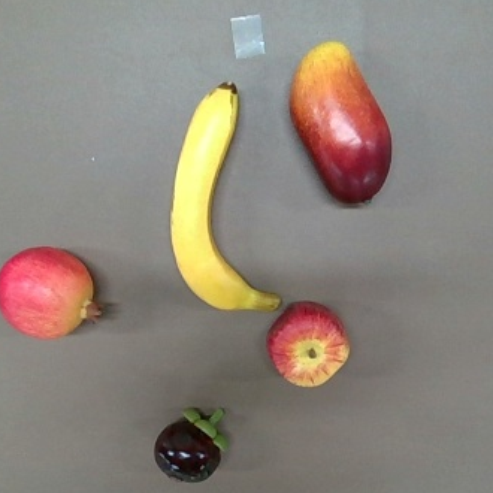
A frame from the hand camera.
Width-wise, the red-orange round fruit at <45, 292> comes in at 0.08m.
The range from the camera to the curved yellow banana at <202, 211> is 0.47m.
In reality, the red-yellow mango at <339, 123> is 0.06m wide.
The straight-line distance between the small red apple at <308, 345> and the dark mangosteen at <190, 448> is 0.15m.
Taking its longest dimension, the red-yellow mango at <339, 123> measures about 0.12m.
